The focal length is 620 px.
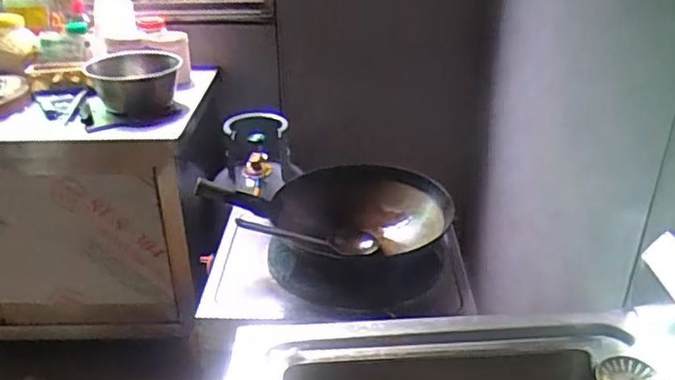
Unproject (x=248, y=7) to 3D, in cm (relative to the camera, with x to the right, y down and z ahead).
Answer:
(-23.2, -47.3, 162.4)

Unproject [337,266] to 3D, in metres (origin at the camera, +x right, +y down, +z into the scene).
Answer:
(0.000, 0.147, 1.171)

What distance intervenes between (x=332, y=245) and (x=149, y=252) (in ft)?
1.801

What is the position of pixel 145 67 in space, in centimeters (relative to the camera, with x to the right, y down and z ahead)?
(-45.3, -28.8, 147.4)

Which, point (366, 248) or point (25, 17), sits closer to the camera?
point (366, 248)

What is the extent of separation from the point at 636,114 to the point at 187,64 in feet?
3.589

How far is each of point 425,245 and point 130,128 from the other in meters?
0.719

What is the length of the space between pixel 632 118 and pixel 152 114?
101.7cm

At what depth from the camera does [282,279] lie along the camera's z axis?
46.41 inches

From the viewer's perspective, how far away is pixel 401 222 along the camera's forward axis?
1.269 metres

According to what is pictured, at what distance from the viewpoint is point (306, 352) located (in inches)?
32.22

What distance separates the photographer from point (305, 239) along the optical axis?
46.11 inches

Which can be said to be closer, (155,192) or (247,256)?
(247,256)

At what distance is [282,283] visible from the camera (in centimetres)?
117.6

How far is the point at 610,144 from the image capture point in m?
1.155

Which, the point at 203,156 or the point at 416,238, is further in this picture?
the point at 203,156

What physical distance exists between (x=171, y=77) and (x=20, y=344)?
0.887 metres

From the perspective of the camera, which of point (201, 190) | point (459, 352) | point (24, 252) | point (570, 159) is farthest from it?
point (24, 252)

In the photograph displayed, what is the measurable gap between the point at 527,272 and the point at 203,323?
2.780ft

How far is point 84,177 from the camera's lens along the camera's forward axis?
4.778 ft

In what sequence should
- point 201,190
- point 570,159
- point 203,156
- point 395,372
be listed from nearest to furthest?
1. point 395,372
2. point 201,190
3. point 570,159
4. point 203,156

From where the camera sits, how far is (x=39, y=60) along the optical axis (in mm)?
1617

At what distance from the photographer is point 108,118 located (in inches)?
57.04
